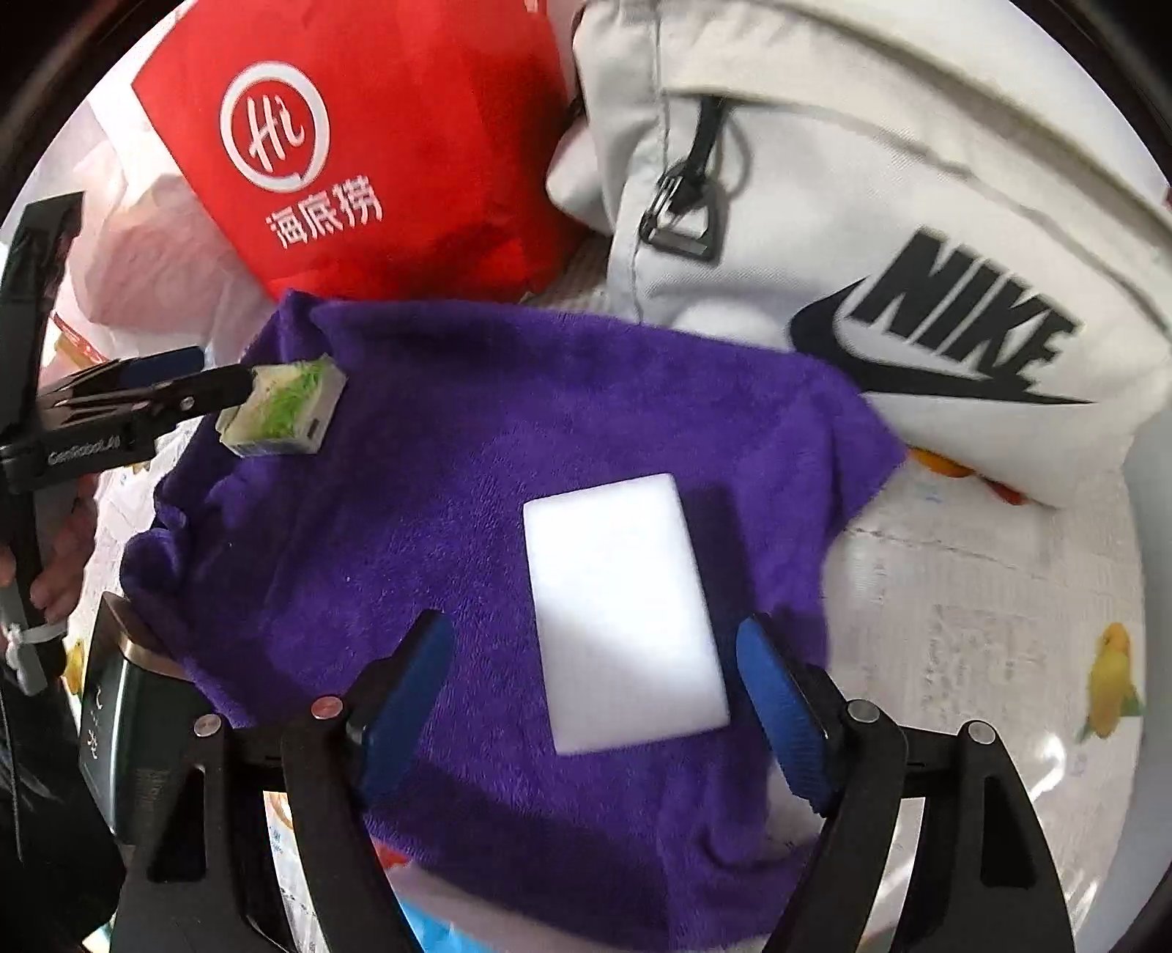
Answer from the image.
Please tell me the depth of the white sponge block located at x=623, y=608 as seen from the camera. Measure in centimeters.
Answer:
12.7 cm.
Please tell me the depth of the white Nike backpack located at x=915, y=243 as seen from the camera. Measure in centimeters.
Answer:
10.0 cm.
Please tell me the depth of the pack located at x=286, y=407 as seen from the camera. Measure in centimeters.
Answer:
19.8 cm.
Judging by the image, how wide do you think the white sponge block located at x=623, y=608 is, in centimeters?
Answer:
5.0 cm.
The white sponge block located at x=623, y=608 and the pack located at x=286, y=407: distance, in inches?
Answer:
8.0 in.
